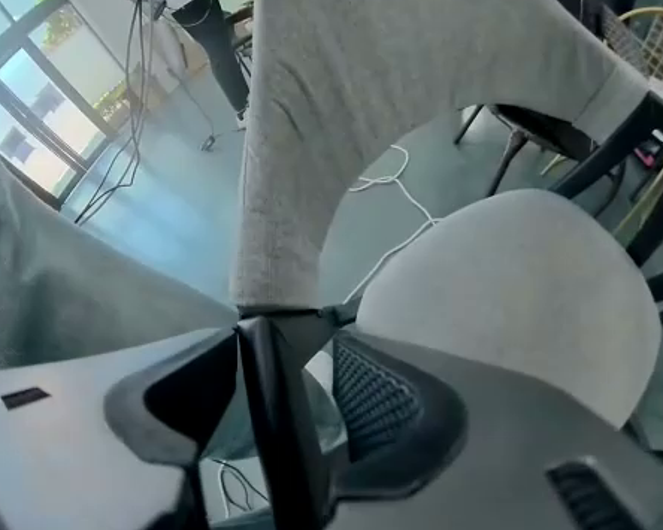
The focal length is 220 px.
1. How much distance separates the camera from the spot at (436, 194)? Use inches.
31.0 inches
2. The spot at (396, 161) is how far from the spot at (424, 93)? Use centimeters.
73.8 centimeters
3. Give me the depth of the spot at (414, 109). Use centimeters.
22.1 centimeters
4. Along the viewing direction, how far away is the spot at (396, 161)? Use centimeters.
88.6 centimeters
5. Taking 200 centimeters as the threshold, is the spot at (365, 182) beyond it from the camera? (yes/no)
No
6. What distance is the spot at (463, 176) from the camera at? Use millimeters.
785 millimeters
